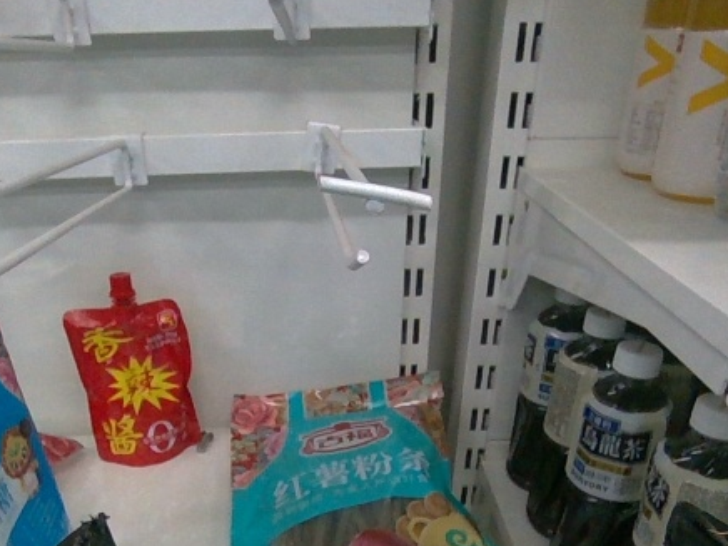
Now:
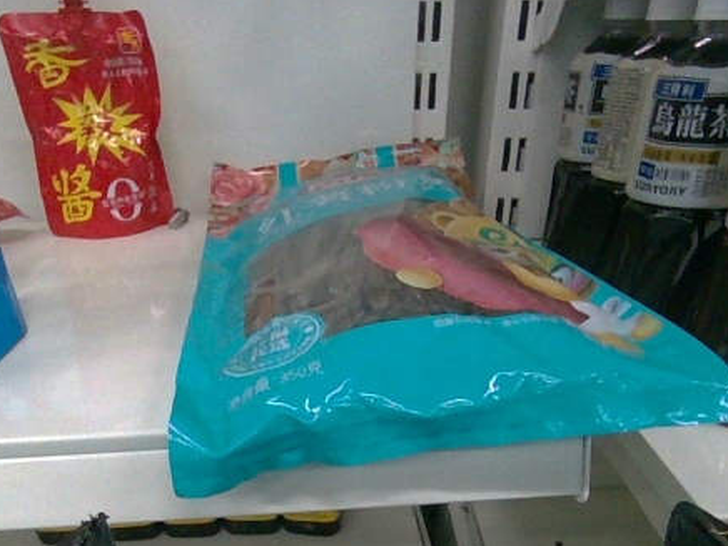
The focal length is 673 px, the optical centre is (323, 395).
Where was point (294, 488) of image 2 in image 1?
out of view
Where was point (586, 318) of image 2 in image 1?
out of view
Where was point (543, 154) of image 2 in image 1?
[510, 378]
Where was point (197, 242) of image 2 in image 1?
[224, 478]
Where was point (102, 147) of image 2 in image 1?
[144, 400]
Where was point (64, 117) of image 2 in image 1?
[113, 381]
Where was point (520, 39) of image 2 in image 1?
[488, 295]
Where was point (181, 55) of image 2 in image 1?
[207, 316]
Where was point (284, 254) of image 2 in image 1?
[296, 543]
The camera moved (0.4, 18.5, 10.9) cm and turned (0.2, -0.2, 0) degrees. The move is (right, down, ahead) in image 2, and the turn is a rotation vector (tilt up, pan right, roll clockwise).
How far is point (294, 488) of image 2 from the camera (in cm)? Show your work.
In image 1: out of view, so can't triangulate
Depth ~ 25.2 cm
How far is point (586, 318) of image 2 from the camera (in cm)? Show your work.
In image 1: out of view, so can't triangulate
Depth ~ 27.3 cm
